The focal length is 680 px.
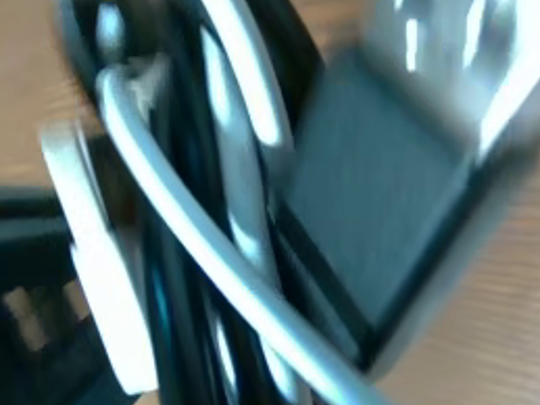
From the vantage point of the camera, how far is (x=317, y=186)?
0.093 meters

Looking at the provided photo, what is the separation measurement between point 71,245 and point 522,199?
169 mm

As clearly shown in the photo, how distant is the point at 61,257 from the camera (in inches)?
4.68

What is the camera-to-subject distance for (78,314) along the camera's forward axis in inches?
4.79

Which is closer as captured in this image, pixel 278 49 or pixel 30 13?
pixel 278 49

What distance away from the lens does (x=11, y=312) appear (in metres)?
0.114

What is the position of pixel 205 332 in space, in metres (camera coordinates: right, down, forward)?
(-0.009, 0.017, 0.088)

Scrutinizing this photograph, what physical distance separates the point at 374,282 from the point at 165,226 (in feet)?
0.095

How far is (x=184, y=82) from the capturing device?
0.326 ft

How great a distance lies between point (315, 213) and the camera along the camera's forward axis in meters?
0.093

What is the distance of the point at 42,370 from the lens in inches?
4.68

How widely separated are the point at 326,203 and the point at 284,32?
2.6 centimetres

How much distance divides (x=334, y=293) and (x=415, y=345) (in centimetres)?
19.7

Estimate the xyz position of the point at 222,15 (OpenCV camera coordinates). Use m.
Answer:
(-0.007, -0.025, 0.092)

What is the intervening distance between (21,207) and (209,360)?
6.2cm

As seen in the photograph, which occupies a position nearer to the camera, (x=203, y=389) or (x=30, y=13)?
(x=203, y=389)

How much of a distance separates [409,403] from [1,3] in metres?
0.616

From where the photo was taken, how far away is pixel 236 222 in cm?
9.4

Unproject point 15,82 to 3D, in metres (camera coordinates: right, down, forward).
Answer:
(-0.259, -0.122, 0.679)

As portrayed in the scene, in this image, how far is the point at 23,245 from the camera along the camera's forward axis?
0.115m
